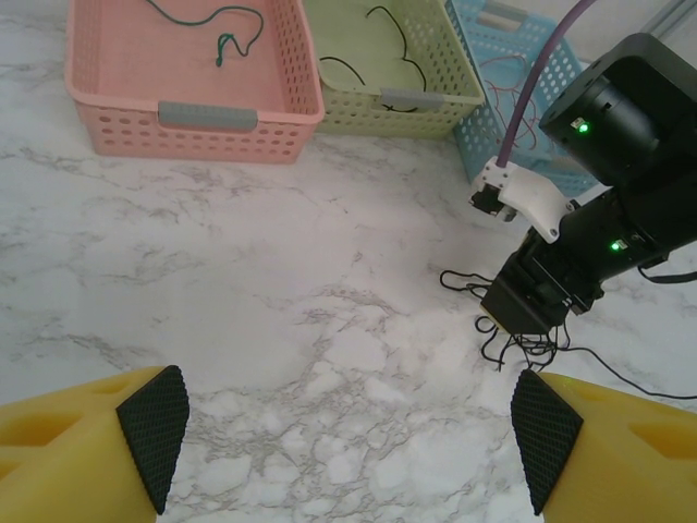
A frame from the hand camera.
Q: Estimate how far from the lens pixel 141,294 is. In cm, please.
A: That's 35.0 cm.
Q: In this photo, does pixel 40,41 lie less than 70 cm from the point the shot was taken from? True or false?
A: true
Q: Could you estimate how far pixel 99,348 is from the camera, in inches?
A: Close to 12.7 in.
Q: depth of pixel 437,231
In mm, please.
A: Roughly 493 mm from the viewpoint.
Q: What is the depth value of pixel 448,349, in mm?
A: Close to 428 mm.
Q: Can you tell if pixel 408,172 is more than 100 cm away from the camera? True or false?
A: false
